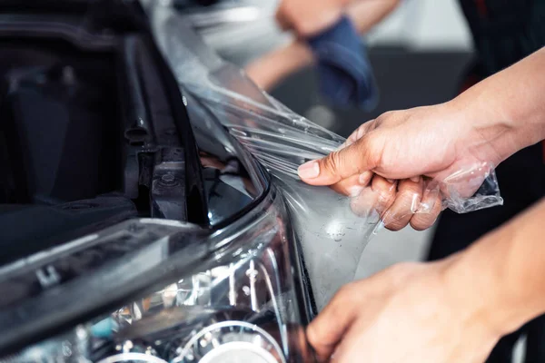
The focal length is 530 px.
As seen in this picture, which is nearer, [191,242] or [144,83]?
[191,242]

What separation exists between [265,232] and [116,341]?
0.14 metres

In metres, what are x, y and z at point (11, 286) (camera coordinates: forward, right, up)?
(0.36, -0.18, -0.07)

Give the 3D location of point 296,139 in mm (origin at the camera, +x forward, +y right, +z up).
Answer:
(613, 28, 49)

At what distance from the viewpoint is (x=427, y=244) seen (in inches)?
48.2

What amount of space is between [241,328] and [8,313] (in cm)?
17

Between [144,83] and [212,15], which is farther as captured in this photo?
[212,15]

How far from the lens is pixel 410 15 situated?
2277mm

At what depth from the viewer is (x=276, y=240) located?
455 mm

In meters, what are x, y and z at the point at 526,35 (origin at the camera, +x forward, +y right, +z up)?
(0.76, 0.36, 0.21)

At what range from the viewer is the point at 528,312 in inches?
16.6

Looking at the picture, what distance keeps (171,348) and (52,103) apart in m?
0.54

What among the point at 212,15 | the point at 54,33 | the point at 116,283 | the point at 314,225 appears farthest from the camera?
the point at 212,15

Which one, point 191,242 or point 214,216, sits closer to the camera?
point 191,242

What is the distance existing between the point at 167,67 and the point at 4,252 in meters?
0.41

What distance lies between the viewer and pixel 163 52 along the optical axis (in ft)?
2.89

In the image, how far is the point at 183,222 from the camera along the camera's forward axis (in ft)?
1.42

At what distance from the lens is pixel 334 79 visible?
102 centimetres

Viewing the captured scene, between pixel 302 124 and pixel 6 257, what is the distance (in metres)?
0.36

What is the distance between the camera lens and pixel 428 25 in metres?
2.34

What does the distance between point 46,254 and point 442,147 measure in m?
0.38

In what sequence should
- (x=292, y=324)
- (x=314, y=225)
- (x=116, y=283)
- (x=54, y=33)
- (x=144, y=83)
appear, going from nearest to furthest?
1. (x=116, y=283)
2. (x=292, y=324)
3. (x=314, y=225)
4. (x=144, y=83)
5. (x=54, y=33)

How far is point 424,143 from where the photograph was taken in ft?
1.77
